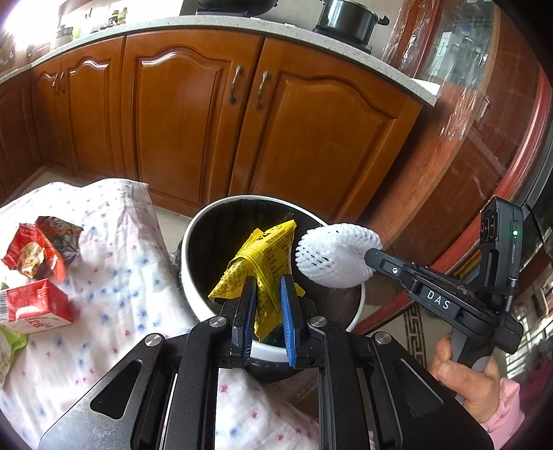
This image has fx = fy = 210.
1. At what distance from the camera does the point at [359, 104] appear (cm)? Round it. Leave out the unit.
44
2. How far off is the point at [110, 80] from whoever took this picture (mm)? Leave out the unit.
444
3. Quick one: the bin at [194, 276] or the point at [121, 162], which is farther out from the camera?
point at [121, 162]
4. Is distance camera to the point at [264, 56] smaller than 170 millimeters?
No.
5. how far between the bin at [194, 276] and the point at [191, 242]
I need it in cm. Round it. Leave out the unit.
4
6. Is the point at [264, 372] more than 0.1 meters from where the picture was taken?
Yes.
